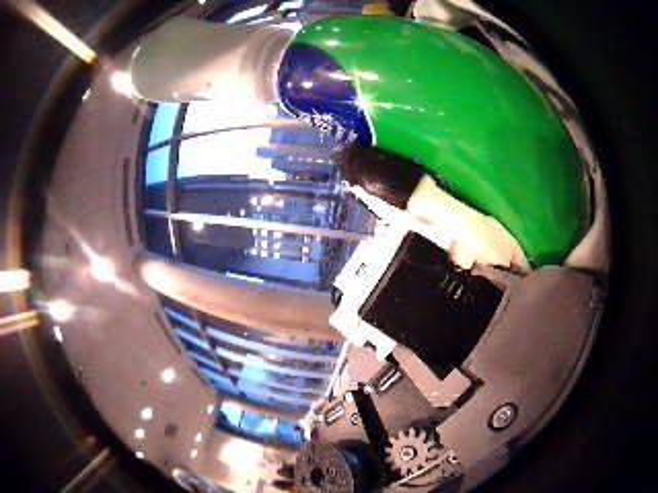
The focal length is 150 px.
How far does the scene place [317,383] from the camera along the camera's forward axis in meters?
3.271

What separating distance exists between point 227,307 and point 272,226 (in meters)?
1.147

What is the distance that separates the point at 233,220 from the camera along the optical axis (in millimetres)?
1887

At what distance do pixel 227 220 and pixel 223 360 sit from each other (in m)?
4.337

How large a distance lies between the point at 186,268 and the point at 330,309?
2.248m

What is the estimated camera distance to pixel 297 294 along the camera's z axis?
69.76 inches

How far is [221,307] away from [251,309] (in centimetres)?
43.8

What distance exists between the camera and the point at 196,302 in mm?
1594

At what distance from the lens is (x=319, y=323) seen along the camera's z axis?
1.603 meters

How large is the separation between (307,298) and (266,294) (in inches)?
19.14

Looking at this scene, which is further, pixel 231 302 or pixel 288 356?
pixel 288 356

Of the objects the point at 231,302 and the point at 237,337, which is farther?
the point at 237,337

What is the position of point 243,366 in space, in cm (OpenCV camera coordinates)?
(-235.8, 345.9, 323.6)

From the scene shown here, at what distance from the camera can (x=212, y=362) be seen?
330.4 centimetres

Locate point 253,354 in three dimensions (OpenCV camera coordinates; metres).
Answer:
(-1.884, 2.834, 3.170)

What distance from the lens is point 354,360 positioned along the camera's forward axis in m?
0.708

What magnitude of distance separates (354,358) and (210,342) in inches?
177.10

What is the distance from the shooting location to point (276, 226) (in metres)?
1.898

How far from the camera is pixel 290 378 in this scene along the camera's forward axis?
3267 millimetres

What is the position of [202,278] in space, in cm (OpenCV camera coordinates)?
(-169.6, 47.8, 170.9)
